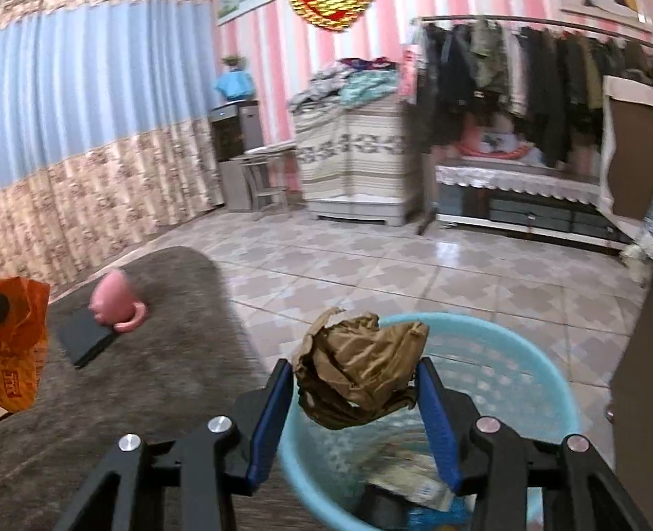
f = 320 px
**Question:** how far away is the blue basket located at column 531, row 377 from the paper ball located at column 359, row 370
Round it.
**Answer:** Approx. 25 cm.

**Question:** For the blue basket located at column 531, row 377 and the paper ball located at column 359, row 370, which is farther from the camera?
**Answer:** The blue basket.

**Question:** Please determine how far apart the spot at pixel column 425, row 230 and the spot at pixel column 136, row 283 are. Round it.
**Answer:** Approx. 173 cm.

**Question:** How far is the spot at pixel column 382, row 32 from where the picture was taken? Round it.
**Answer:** Approx. 184 cm.

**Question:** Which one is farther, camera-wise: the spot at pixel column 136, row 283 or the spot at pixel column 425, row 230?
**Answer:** The spot at pixel column 425, row 230.

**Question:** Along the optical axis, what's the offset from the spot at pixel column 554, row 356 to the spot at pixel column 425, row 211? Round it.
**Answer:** Approx. 130 cm.

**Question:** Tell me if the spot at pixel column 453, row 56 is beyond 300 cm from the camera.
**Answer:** No.

